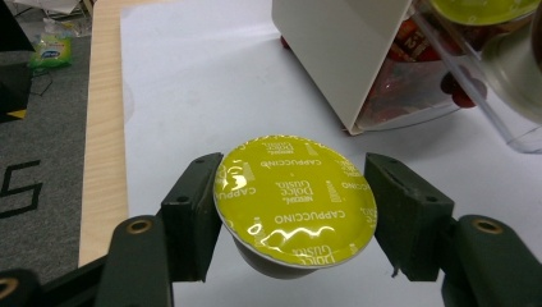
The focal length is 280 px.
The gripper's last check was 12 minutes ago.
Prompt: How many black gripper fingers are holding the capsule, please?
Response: Two fingers.

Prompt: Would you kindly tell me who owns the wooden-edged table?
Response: I can't tell from the photo.

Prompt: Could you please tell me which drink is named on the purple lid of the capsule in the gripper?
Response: The lid is actually yellow-green rather than purple, and it says Cappuccino.

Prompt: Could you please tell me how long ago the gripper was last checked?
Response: 12 minutes ago.

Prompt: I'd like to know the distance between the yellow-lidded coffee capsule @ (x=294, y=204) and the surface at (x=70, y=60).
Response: around 1500 mm

